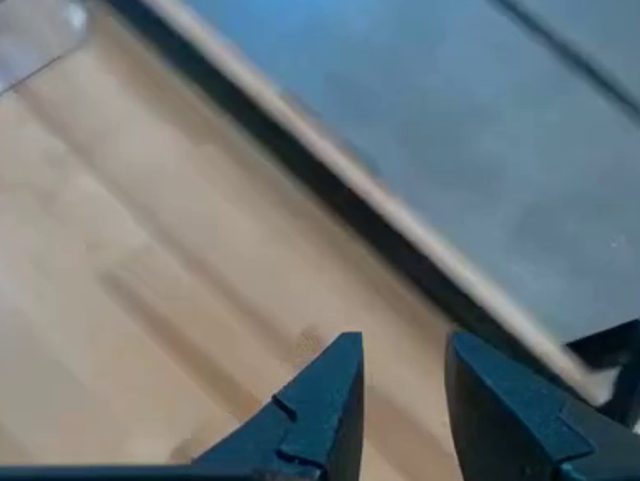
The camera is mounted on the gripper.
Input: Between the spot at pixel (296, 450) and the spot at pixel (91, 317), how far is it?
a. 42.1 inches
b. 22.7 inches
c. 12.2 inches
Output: c. 12.2 inches
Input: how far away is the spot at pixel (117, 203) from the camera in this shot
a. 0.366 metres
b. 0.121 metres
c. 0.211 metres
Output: a. 0.366 metres
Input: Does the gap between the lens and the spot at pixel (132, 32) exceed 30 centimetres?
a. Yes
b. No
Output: a. Yes
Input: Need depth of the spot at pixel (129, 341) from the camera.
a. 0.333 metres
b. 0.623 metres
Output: a. 0.333 metres
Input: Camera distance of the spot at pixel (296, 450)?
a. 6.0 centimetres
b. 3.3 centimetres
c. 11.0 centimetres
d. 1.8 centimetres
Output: a. 6.0 centimetres
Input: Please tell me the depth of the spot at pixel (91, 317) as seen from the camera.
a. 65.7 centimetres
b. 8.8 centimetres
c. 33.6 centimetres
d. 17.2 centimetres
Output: c. 33.6 centimetres
